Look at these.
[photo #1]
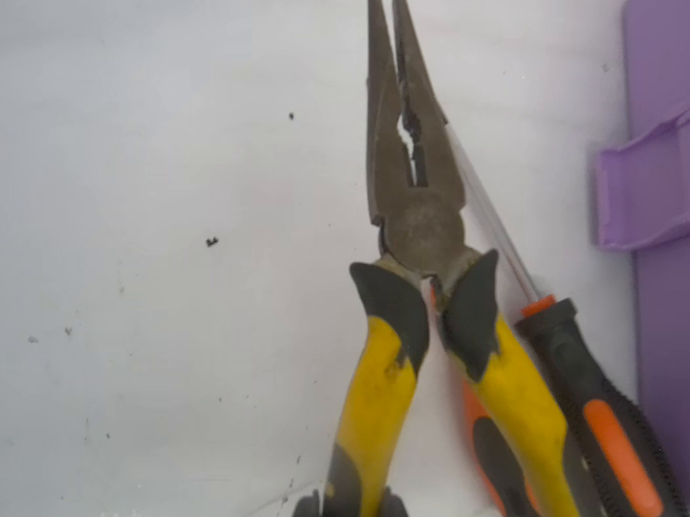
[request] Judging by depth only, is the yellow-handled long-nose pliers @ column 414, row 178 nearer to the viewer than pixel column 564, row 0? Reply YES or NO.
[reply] YES
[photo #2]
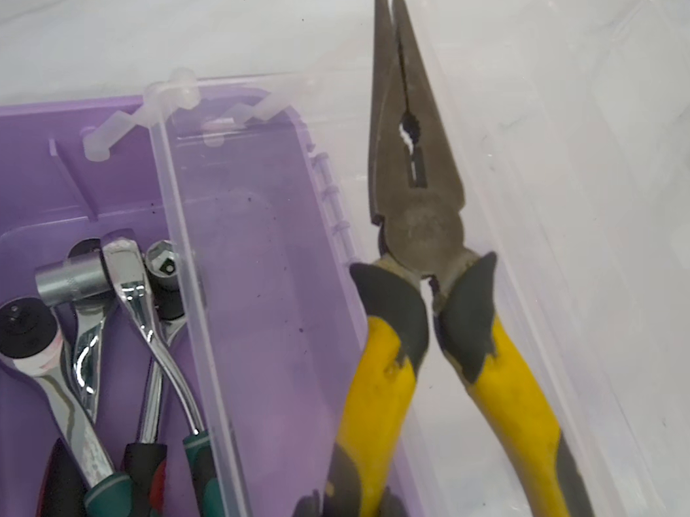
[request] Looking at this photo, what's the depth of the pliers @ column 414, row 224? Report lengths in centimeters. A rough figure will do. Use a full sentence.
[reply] Seen from the camera, the pliers @ column 414, row 224 lie at a depth of 10 centimetres.
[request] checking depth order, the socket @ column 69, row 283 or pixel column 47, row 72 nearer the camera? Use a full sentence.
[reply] Of the socket @ column 69, row 283 and pixel column 47, row 72, the one in front from the camera's view is the socket @ column 69, row 283.
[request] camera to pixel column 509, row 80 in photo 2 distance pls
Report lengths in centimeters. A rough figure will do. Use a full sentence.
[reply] The camera's distance to pixel column 509, row 80 in photo 2 comes out to 34 centimetres.
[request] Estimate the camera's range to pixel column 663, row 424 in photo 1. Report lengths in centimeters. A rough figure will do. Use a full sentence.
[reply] The distance between the lens and pixel column 663, row 424 in photo 1 is 18 centimetres.
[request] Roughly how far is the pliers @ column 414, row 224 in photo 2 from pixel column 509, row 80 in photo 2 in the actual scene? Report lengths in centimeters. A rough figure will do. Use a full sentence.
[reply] Going straight from the pliers @ column 414, row 224 in photo 2 to pixel column 509, row 80 in photo 2 covers 29 centimetres.
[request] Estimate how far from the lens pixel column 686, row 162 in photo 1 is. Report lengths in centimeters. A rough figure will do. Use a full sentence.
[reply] The distance between the lens and pixel column 686, row 162 in photo 1 is 17 centimetres.
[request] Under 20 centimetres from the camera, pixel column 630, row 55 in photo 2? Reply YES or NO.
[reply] NO
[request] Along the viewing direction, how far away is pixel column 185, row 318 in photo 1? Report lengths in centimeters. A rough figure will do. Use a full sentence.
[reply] Measured from the camera, pixel column 185, row 318 in photo 1 is 18 centimetres away.
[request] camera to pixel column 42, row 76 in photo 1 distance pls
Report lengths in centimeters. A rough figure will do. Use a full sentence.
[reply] From where the picture was taken, pixel column 42, row 76 in photo 1 is about 21 centimetres away.
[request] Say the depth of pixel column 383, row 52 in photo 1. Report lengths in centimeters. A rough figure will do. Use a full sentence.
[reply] Seen from the camera, pixel column 383, row 52 in photo 1 lies at a depth of 11 centimetres.
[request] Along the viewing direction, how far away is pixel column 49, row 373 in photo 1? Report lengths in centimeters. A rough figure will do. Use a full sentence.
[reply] Measured from the camera, pixel column 49, row 373 in photo 1 is 17 centimetres away.
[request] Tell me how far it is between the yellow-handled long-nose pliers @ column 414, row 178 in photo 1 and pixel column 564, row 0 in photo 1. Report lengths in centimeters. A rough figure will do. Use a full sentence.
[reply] From the yellow-handled long-nose pliers @ column 414, row 178 in photo 1 to pixel column 564, row 0 in photo 1 it is 21 centimetres.
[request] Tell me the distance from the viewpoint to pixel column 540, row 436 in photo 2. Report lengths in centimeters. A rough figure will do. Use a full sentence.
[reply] The camera sees pixel column 540, row 436 in photo 2 at a depth of 9 centimetres.
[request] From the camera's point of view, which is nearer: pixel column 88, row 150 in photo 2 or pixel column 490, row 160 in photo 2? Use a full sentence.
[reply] In the comparison between pixel column 88, row 150 in photo 2 and pixel column 490, row 160 in photo 2, the closer to the camera is pixel column 88, row 150 in photo 2.
